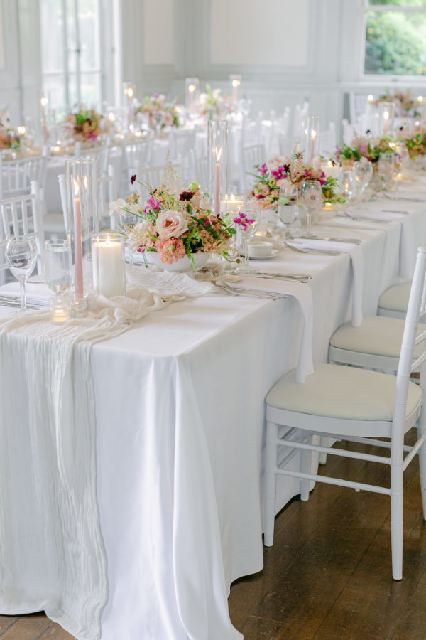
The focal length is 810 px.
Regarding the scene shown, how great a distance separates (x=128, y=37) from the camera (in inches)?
400

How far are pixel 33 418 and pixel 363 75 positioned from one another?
989 cm

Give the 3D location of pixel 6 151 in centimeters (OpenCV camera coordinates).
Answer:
(-142, -116, 558)

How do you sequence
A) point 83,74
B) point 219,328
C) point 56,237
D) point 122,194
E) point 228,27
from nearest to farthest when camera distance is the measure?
1. point 219,328
2. point 56,237
3. point 122,194
4. point 83,74
5. point 228,27

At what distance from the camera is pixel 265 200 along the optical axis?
11.1 ft

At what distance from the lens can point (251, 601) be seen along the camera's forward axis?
2375 millimetres

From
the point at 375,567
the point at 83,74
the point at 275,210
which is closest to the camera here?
the point at 375,567

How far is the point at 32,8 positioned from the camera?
27.0 feet

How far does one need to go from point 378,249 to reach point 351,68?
26.5ft

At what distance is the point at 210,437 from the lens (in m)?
2.13

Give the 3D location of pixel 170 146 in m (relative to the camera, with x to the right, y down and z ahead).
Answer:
(-0.37, -1.51, 7.03)

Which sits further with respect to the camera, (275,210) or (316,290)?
(275,210)

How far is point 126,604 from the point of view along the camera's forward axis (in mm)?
2119

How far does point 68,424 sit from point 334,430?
0.81m

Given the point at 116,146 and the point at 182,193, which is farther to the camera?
the point at 116,146

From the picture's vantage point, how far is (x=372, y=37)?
1088cm

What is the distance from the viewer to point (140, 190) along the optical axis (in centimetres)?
389

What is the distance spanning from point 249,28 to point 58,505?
10.2m

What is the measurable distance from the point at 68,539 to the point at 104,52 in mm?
8681

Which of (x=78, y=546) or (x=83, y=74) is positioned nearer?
(x=78, y=546)

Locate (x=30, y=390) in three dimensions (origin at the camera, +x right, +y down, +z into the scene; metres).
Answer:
(-0.48, 0.18, 2.11)

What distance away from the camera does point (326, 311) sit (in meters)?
3.00

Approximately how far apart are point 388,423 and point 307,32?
9.52m
